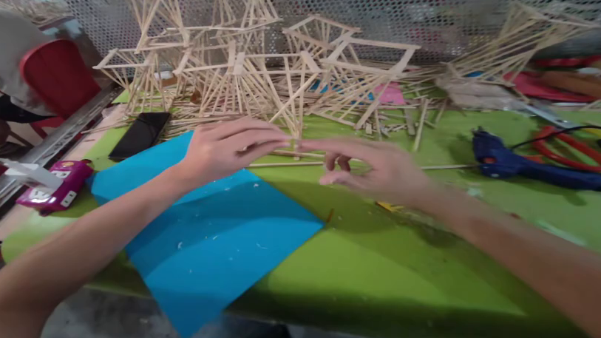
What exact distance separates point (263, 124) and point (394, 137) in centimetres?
29.1

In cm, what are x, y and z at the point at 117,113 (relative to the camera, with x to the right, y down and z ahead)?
(-39.7, -15.8, 41.2)

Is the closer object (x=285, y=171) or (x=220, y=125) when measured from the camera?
(x=220, y=125)

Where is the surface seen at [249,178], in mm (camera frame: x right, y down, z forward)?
(-76, 19, 350)

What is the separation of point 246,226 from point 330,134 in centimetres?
26.2

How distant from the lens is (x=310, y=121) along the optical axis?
1.520 feet

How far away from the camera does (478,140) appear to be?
44.3 cm

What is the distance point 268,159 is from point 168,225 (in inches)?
7.75

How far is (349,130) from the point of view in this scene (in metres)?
0.459

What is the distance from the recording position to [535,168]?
1.353 ft

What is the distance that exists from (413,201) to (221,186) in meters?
0.225

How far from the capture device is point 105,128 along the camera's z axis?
1.275 feet

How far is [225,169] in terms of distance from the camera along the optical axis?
246mm

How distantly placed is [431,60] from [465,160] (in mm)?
384

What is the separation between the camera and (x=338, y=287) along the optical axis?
28.7 centimetres

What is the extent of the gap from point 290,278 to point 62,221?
12.49 inches

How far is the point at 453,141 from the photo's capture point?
0.467 metres

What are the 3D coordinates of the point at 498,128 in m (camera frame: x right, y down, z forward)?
(0.316, -0.097, 0.503)

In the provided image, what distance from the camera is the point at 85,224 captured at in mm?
207
